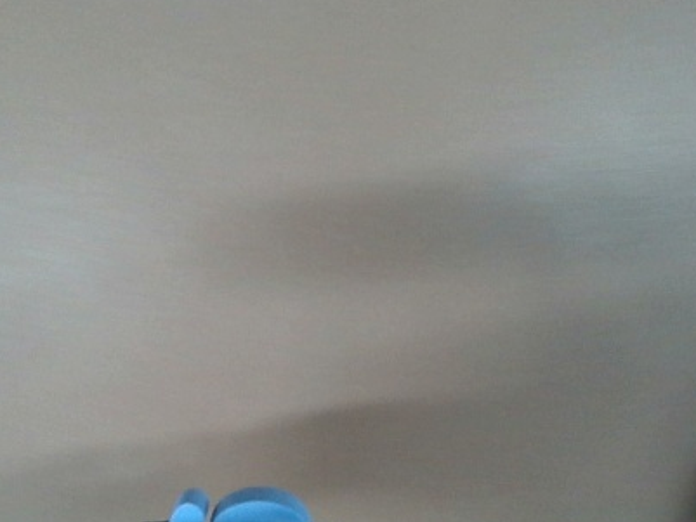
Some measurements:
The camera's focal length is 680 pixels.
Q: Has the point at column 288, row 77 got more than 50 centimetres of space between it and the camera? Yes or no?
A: No.
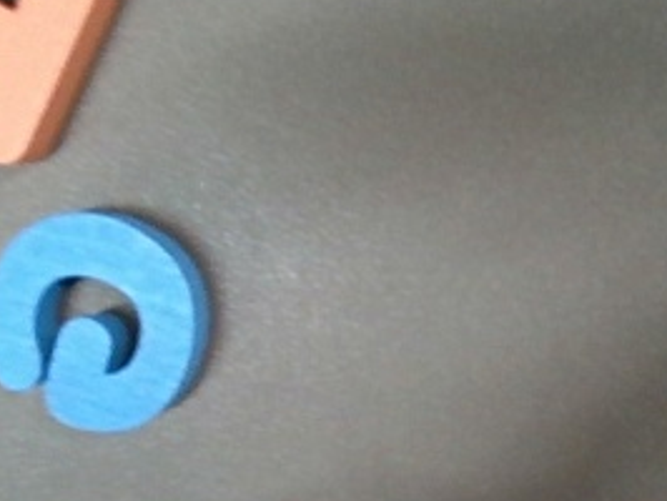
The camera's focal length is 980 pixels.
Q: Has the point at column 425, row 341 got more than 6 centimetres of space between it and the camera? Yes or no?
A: Yes.
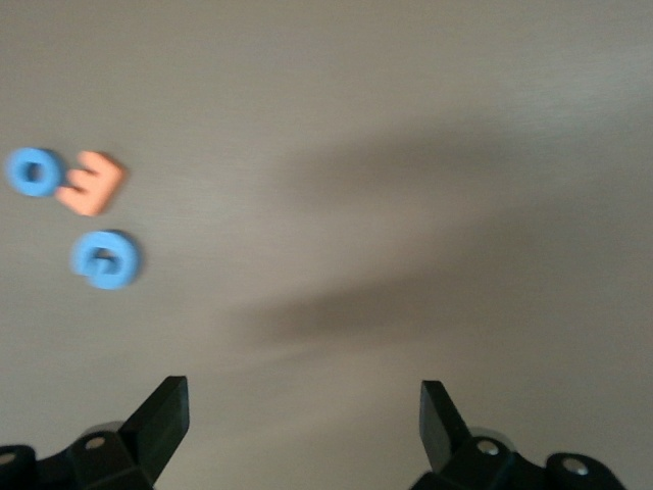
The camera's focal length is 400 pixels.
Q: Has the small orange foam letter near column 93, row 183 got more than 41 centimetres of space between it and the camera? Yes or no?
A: No.
